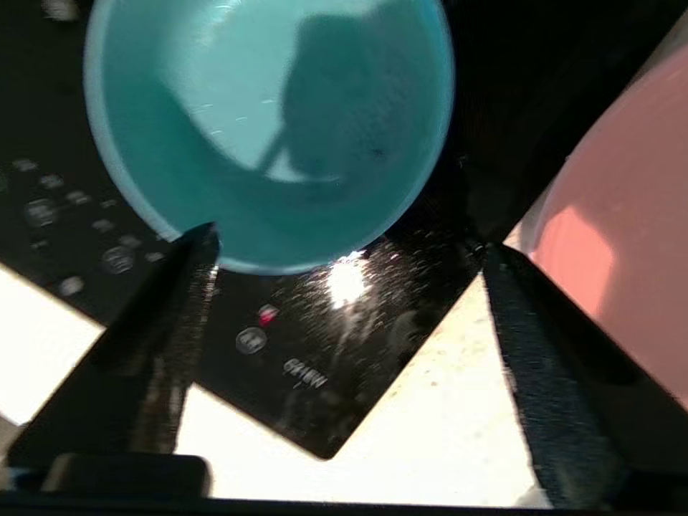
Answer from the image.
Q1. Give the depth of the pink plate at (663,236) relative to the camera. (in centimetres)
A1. 18.4

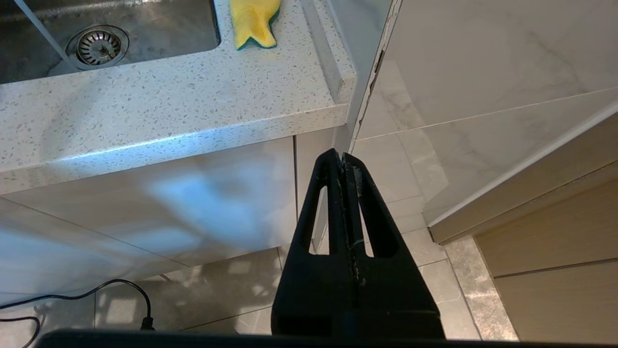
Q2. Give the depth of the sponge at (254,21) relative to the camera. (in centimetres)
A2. 31.3

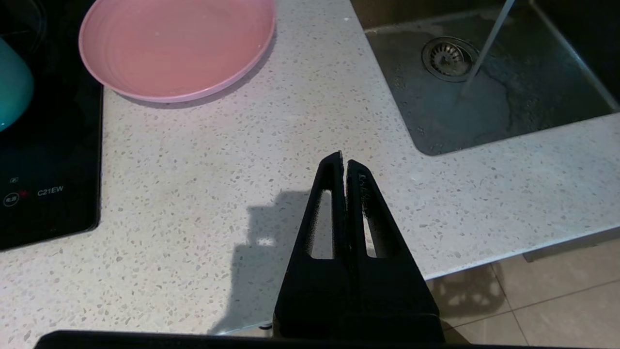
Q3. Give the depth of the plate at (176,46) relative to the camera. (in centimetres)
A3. 33.8

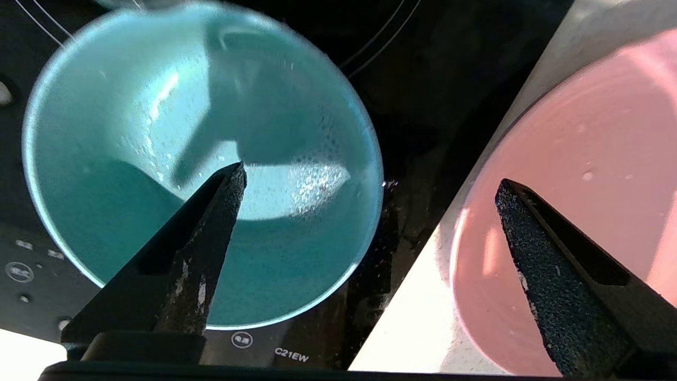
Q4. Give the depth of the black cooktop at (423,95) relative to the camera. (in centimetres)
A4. 15.3

